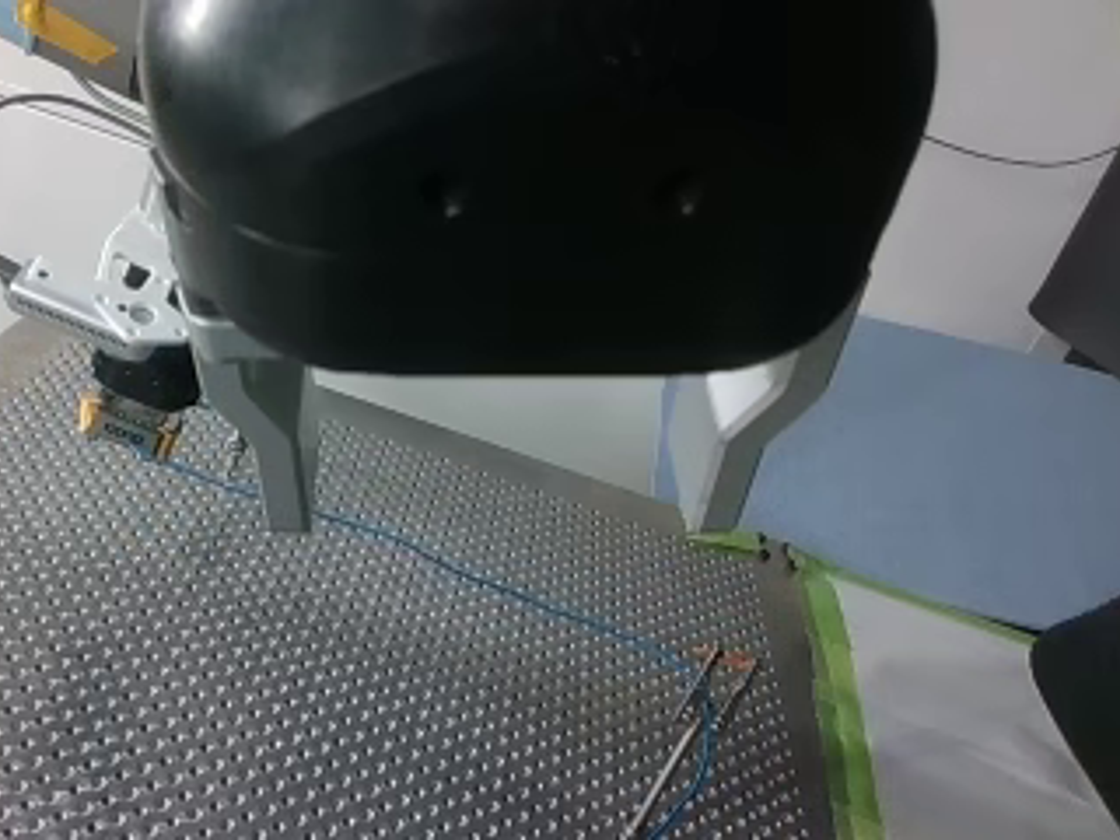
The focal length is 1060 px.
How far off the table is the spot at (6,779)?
0.000 metres
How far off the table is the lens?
0.540 metres
